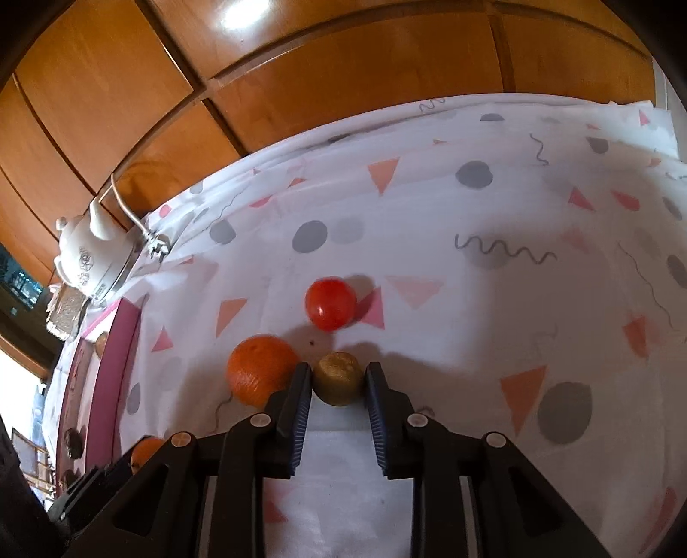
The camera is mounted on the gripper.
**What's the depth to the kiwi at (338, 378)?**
The kiwi at (338, 378) is at a depth of 11.0 cm.

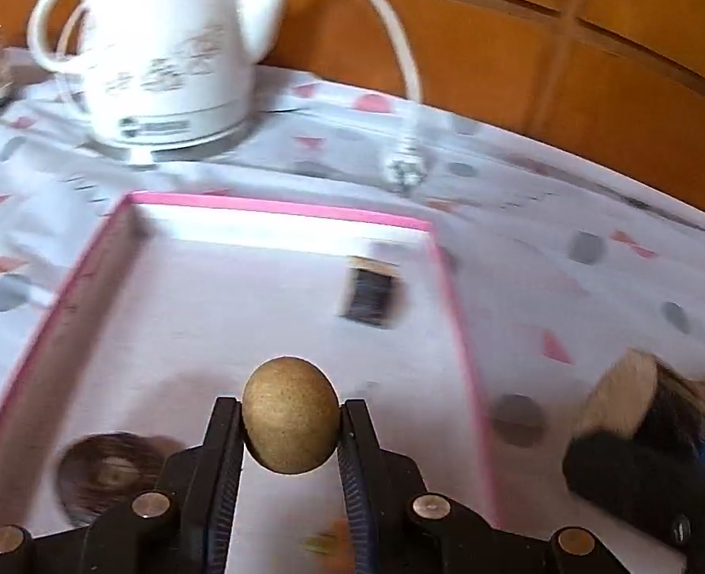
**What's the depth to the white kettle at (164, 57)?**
The white kettle at (164, 57) is at a depth of 30.1 cm.

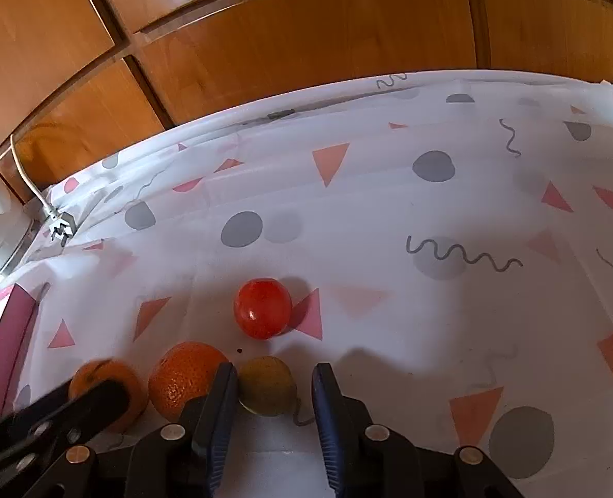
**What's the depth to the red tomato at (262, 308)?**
The red tomato at (262, 308) is at a depth of 14.2 cm.

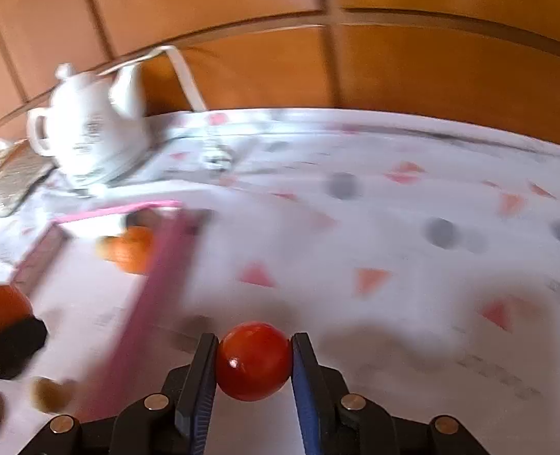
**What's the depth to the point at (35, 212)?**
The point at (35, 212) is at a depth of 41.3 cm.

